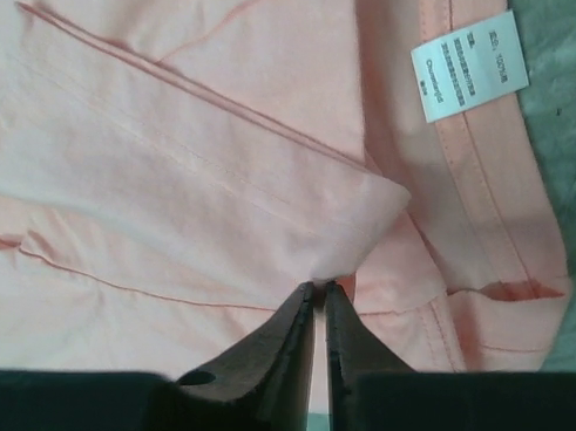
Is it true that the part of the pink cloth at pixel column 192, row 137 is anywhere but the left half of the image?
no
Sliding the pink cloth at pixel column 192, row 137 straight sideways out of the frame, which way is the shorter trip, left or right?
left
